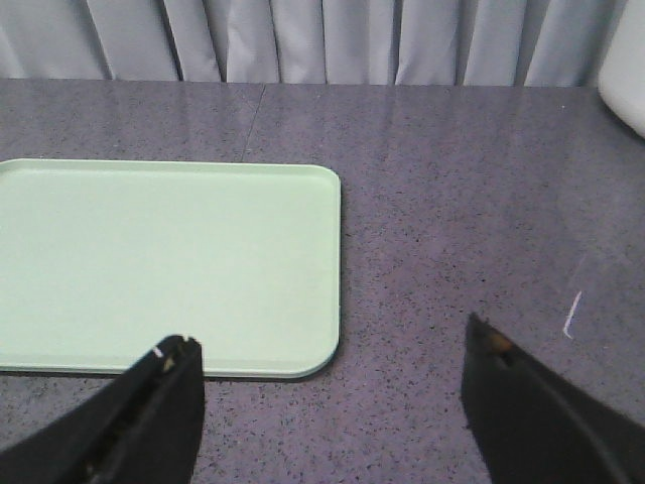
- find the forward offset of the tray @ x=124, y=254 from the fingertips along the gripper's axis
(in millimetres) No need to be exact. Answer in a sentence.
- Counting only the direction the gripper points, the tray is ahead of the jaw tips by 298 mm.
- If the gripper were to line up with the tray, would it shift left or right? Answer in a sentence.
- To bring the tool in line with the tray, nudge it left.
